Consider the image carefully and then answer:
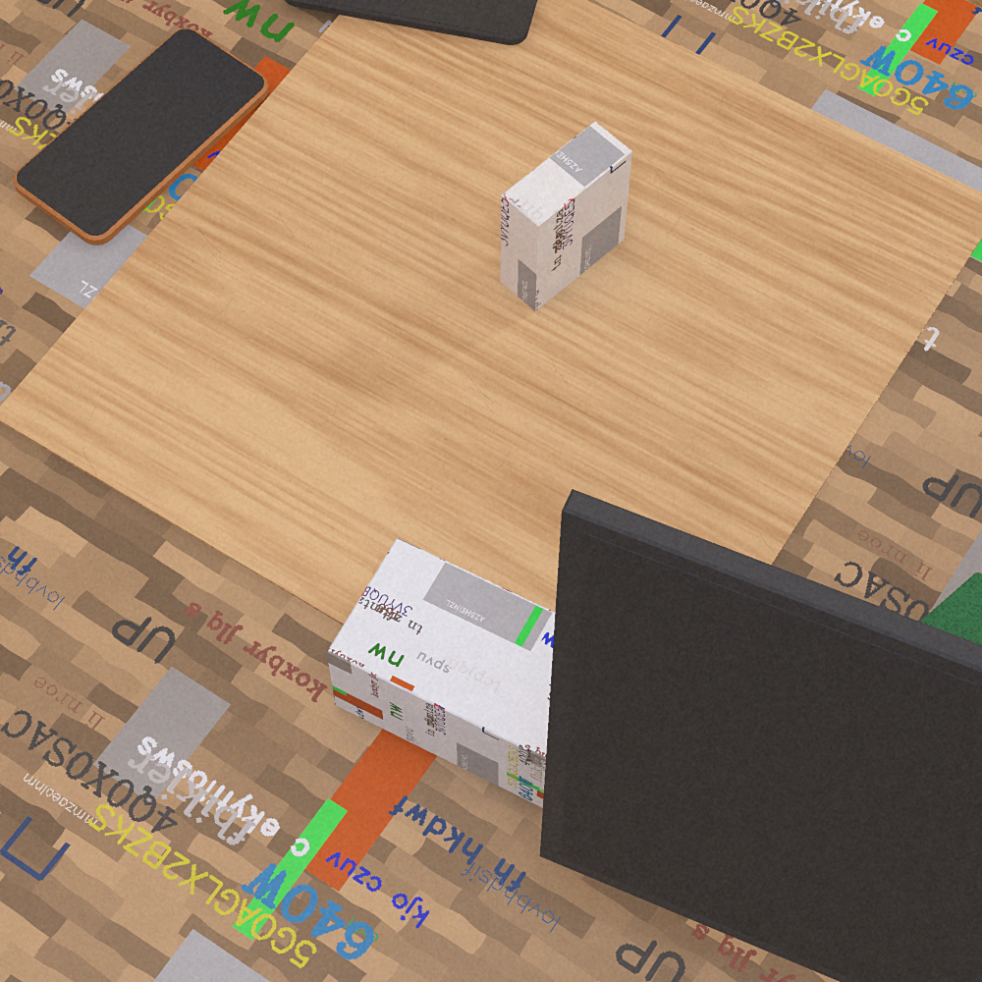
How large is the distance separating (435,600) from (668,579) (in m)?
0.40

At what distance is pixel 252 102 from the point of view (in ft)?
4.13

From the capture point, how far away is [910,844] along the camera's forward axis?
735mm

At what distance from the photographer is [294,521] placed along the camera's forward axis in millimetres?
1135

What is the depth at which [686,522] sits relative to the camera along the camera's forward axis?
113.5 centimetres

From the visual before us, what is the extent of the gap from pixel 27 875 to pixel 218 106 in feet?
1.52

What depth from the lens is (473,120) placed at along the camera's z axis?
1260 millimetres

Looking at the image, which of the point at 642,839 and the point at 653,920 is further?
the point at 653,920

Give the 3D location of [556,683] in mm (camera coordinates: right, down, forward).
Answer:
(23, 67, 748)

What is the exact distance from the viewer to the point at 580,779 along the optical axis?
813 millimetres

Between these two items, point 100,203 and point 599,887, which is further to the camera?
point 100,203

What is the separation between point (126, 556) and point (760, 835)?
1.497 feet

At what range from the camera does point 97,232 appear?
1.22 meters

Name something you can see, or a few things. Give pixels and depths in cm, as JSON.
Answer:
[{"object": "box", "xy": [451, 668], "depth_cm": 102.4}]

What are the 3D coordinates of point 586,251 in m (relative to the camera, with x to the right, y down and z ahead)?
(0.053, -0.132, 1.193)

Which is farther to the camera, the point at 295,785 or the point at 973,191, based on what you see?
the point at 973,191

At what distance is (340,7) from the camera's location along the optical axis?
1.29 metres

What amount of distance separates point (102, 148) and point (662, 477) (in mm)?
378
